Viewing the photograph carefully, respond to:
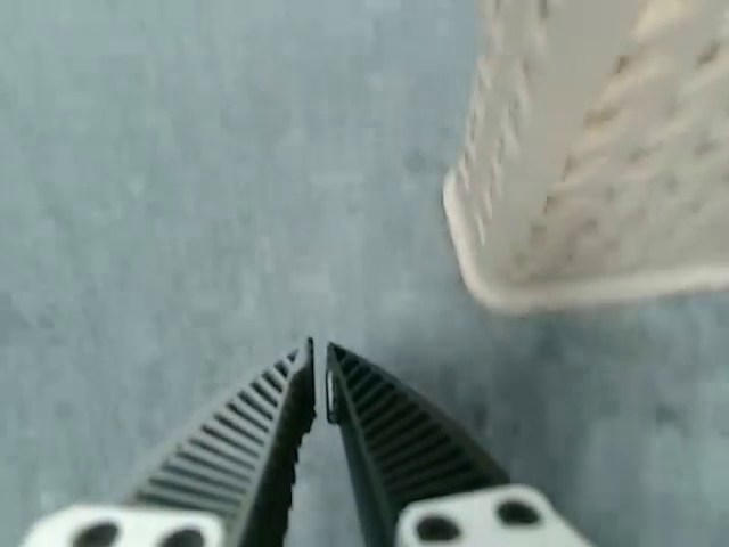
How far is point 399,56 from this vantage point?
0.830 ft

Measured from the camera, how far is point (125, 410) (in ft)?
0.58

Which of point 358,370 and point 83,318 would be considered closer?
point 358,370

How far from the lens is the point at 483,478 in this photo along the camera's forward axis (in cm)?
8.3

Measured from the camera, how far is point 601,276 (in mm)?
191

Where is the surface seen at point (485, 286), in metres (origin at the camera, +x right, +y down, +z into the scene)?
(0.046, 0.005, 0.191)

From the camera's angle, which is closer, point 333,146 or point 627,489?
point 627,489

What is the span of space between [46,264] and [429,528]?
191 millimetres

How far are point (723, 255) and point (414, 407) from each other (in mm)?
153

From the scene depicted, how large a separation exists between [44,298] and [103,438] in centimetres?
6.2

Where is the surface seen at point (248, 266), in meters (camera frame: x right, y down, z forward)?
(-0.044, -0.003, 0.200)

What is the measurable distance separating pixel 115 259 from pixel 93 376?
4.7cm

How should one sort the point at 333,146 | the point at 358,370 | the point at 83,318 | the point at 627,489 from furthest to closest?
the point at 333,146
the point at 83,318
the point at 627,489
the point at 358,370

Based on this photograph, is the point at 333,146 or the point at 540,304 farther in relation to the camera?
the point at 333,146

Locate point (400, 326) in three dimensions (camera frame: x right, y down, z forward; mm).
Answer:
(14, 19, 186)

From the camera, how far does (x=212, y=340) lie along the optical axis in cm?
18.7

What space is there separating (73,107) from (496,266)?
208mm

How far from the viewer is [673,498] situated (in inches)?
6.25

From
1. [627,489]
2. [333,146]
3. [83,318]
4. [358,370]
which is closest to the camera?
[358,370]

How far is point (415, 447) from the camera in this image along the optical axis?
91mm

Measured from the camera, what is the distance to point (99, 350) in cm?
18.6

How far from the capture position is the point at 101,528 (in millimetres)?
70

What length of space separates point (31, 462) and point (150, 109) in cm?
15.6
